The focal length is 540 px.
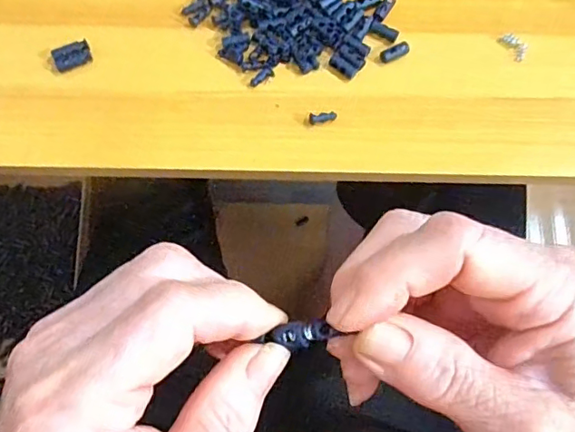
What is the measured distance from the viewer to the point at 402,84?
34.4 cm

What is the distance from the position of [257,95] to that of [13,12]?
0.575 feet

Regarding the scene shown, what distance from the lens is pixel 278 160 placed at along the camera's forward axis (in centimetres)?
32.7

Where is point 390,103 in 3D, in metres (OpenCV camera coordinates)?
(0.065, -0.072, 0.341)

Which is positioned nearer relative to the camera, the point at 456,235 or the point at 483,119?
the point at 456,235

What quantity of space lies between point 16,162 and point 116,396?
9.30 inches

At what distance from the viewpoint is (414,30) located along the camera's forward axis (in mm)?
352

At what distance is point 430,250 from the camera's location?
155 mm

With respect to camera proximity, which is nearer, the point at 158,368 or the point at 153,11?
the point at 158,368

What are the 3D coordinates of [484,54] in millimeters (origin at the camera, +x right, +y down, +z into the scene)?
(129, -106, 351)

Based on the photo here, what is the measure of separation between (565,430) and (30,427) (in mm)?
143

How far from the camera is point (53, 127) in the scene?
1.087 ft

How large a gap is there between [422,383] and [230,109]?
22.4cm

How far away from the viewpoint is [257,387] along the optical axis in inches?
6.55

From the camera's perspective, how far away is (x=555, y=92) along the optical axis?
1.122 feet

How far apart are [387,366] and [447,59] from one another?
24.9 cm

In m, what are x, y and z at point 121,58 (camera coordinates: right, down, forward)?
(-0.107, -0.102, 0.347)

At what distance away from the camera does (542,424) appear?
0.497ft

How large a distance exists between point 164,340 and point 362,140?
219 millimetres

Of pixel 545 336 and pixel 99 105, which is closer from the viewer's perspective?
pixel 545 336

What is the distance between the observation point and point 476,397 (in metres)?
0.157
